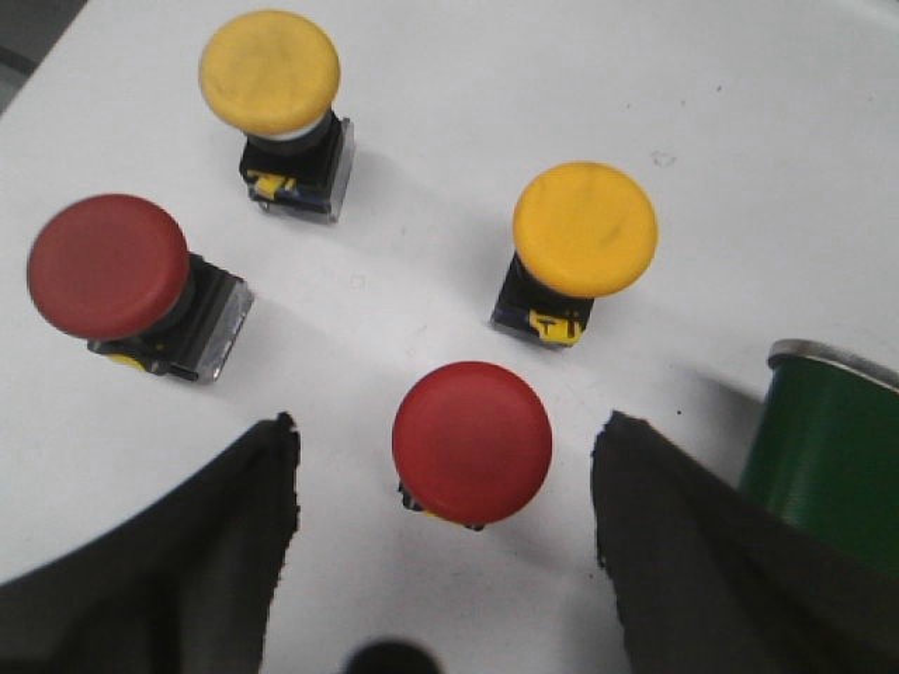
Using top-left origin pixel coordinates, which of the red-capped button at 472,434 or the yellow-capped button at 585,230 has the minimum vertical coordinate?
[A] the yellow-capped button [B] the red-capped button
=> A
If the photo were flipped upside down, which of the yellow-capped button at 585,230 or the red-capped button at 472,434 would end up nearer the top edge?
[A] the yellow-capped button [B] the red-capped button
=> B
